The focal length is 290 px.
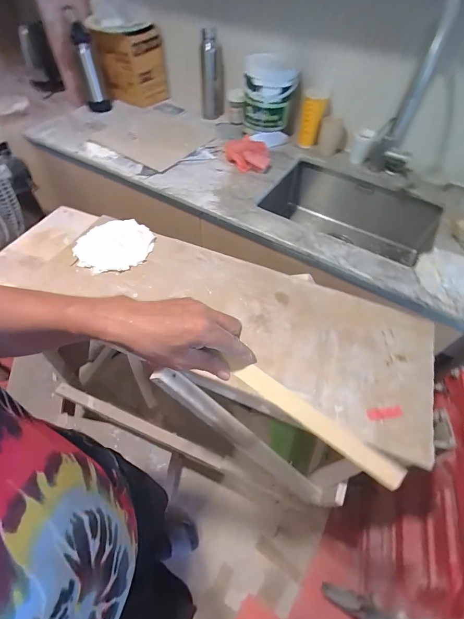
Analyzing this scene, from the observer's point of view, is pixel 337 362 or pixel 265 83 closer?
pixel 337 362

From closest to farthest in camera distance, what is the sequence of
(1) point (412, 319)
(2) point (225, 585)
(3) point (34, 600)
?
(3) point (34, 600), (1) point (412, 319), (2) point (225, 585)

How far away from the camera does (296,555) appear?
3.509 ft

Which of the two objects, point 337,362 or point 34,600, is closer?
point 34,600

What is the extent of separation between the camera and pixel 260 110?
886 mm

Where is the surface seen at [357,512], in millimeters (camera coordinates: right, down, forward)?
(487, 786, 1135)

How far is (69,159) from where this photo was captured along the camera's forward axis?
0.969m

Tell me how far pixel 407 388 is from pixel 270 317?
28.1 centimetres

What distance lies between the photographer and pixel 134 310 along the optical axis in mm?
299

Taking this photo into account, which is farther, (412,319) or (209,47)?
(209,47)

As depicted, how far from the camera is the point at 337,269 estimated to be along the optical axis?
731mm

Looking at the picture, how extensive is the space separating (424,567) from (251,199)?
999 mm

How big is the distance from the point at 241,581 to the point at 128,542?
910 millimetres

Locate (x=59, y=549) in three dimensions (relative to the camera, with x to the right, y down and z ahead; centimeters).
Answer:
(-16.5, 22.9, 28.0)

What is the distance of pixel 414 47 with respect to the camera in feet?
3.473

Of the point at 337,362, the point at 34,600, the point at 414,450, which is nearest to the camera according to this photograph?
the point at 34,600

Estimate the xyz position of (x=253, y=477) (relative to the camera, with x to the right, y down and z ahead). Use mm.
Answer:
(67, 523, 909)

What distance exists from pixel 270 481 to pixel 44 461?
76.5cm

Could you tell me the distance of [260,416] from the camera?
133.6 cm

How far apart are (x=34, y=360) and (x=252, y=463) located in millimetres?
800

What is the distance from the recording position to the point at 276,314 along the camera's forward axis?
0.616 m

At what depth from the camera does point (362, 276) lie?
70.7cm

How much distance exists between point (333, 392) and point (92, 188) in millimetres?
1274
